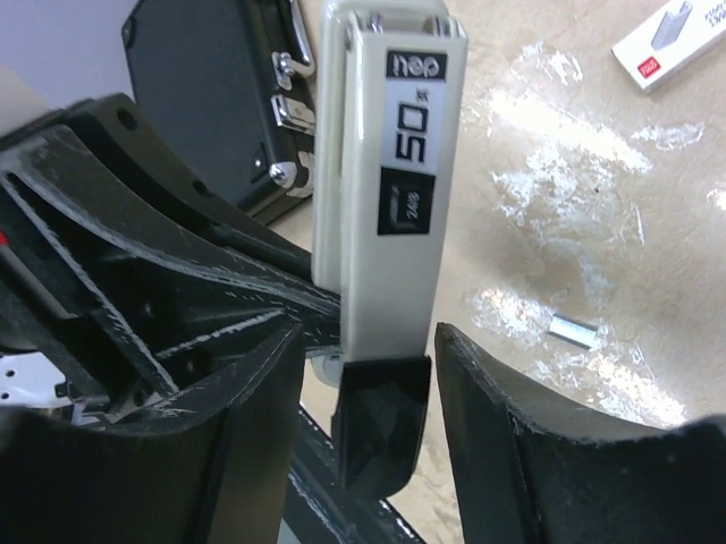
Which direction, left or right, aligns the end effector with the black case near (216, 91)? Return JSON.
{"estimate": "left"}
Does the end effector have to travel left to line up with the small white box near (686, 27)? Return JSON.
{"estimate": false}
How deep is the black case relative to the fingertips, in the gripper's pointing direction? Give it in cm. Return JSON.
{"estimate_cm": 30.0}
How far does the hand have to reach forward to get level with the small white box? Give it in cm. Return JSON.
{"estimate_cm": 15.6}
